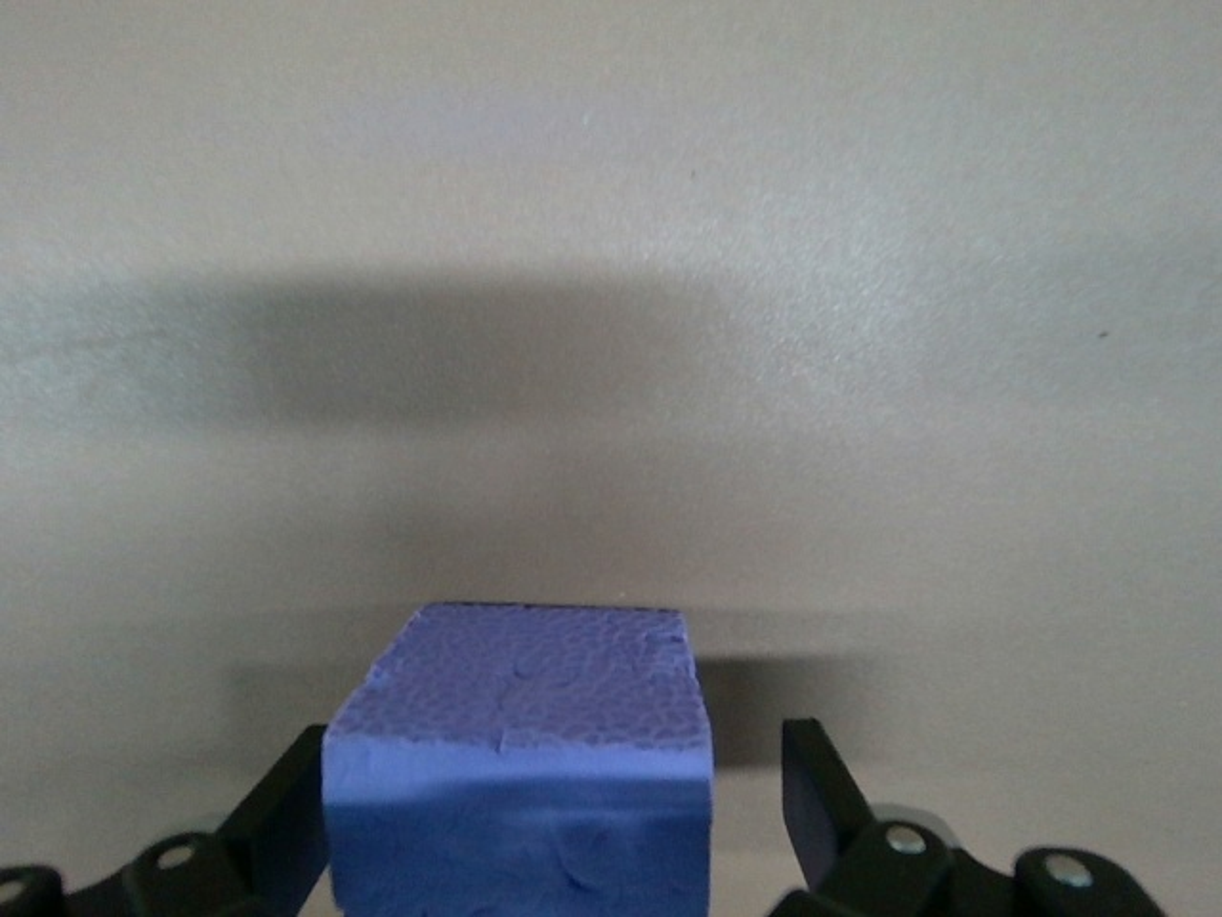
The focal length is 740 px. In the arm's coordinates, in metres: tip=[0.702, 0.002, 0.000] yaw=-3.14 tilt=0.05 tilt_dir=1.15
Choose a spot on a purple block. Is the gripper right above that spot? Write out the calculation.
Purple block: pixel (520, 755)
Where the gripper would land: (567, 730)
Gap right in the picture ≈ -0.002 m
Gap up in the picture ≈ 0.025 m (measured parallel to the ground, though from here the point appears below the landing spot)
Picture right, in the arm's axes = (cos(yaw), sin(yaw)) = (cos(-3.14), sin(-3.14)) = (-1.000, -0.002)
Picture up, in the arm's axes = (-sin(yaw), cos(yaw)) = (0.002, -1.000)
Move = gap right × picture right + gap up × picture up = -0.002 × (-1.000, -0.002) + 0.025 × (0.002, -1.000) = (0.002, -0.025) m
New position = tip + move = (0.702, 0.002) + (0.002, -0.025) = (0.704, -0.023) m
Length of the move = √(0.002² + (-0.025)²) = 0.025 m
Lined up (within 0.02 m)? 0.025 ≥ 0.02, so no
